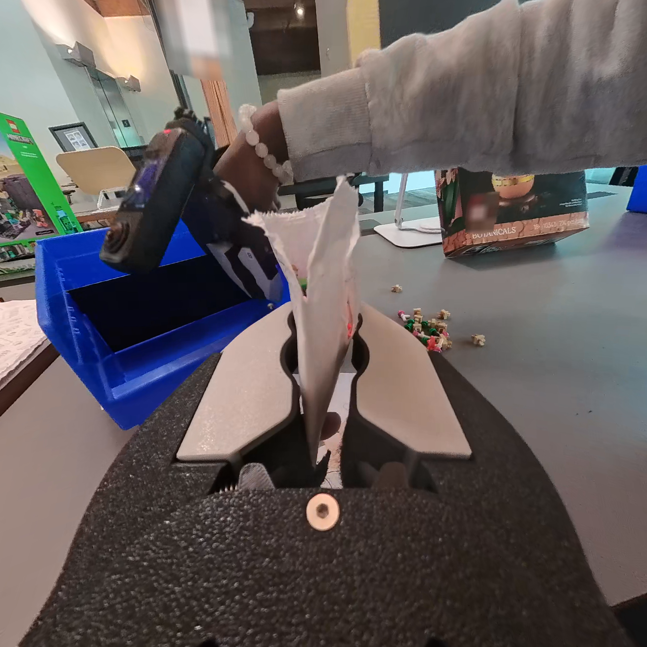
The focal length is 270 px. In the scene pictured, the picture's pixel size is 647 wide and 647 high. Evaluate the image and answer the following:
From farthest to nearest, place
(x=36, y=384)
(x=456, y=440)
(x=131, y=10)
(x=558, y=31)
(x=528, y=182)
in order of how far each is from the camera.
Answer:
1. (x=131, y=10)
2. (x=528, y=182)
3. (x=36, y=384)
4. (x=558, y=31)
5. (x=456, y=440)

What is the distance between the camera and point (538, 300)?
1.025 feet

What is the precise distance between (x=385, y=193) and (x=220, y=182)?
17.059 ft

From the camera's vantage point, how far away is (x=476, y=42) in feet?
0.629

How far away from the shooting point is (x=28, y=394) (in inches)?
10.30

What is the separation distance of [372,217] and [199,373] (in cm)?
71.8

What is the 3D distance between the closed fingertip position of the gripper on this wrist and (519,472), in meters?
0.104

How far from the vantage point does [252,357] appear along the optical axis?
0.302ft

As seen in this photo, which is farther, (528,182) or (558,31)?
(528,182)

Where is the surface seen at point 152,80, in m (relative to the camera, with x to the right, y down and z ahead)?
(-3.026, -4.305, 4.813)

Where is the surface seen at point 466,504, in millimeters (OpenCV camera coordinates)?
(28, 36, 54)

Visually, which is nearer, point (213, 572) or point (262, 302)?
point (213, 572)

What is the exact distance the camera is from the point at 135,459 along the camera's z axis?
2.47 inches

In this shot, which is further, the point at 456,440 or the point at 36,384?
the point at 36,384

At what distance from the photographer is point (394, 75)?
0.206m

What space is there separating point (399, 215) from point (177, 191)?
18.32 inches

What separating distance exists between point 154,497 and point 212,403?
0.024 m

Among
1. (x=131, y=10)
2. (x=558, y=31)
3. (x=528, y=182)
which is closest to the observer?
(x=558, y=31)

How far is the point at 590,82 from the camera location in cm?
18.3

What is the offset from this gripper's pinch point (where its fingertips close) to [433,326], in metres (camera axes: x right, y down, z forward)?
(0.115, 0.012, 0.141)

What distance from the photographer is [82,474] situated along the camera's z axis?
18.7cm

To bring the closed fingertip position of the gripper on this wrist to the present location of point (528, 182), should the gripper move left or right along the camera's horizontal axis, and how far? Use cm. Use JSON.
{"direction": "right", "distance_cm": 29.1}

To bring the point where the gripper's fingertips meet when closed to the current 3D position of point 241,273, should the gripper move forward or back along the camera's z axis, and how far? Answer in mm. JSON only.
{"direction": "forward", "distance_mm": 163}

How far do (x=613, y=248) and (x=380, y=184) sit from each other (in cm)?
185.2

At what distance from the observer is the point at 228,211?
0.747 ft

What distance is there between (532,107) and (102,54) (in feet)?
22.205

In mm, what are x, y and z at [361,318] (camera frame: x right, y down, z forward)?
(16, -2, 112)
